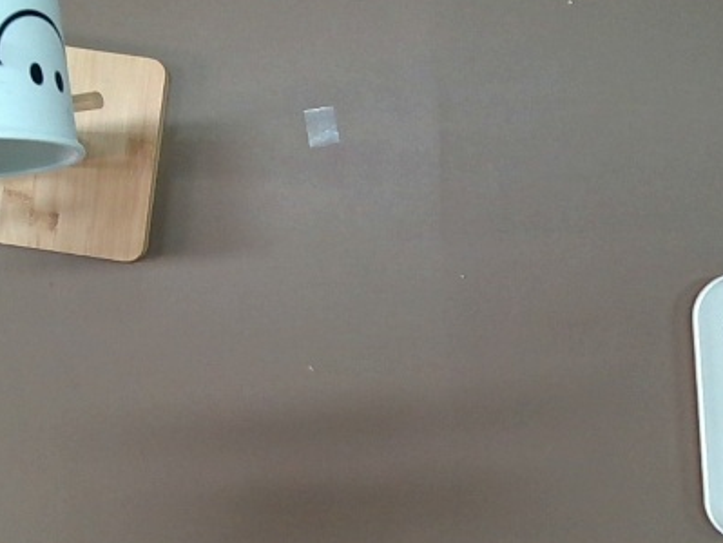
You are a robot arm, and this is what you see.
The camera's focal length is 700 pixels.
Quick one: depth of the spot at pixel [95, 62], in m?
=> Approximately 0.547 meters.
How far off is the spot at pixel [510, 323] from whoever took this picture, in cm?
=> 56.2 centimeters, roughly.
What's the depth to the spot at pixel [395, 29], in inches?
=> Somewhere near 22.0 inches.
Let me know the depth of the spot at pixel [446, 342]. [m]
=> Close to 0.561 meters.
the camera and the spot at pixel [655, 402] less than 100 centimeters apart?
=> yes
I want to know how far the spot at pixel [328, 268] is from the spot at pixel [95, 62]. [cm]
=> About 24.3 centimeters apart.
